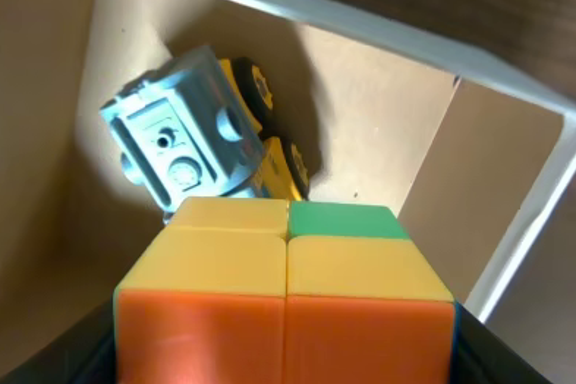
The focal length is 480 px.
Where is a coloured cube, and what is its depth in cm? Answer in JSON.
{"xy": [317, 217], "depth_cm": 10.1}
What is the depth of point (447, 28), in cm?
22.6
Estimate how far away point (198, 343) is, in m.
0.069
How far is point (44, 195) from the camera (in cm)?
22.9
